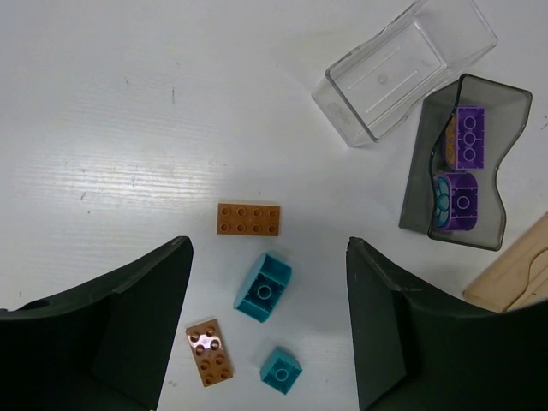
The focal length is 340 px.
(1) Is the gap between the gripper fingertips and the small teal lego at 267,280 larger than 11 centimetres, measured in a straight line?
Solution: Yes
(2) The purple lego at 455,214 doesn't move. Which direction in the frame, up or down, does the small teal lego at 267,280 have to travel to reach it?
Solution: up
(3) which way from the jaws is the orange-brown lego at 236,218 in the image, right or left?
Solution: left
